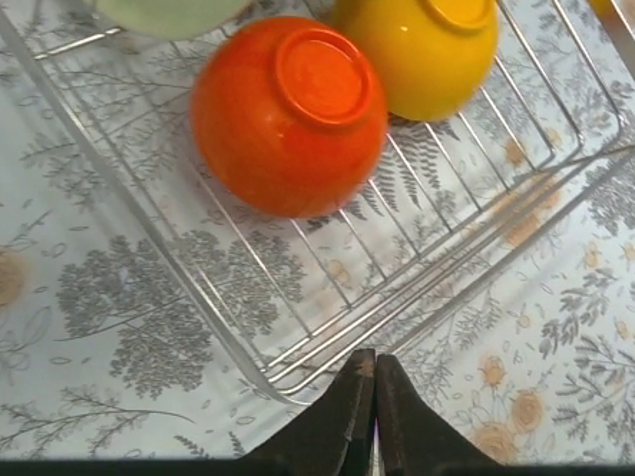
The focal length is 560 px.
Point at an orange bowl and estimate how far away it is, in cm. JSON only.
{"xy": [287, 102], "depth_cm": 26.5}
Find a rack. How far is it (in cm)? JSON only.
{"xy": [469, 188], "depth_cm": 40.9}
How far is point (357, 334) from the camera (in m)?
0.35
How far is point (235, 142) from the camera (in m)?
0.28
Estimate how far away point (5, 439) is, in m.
0.26
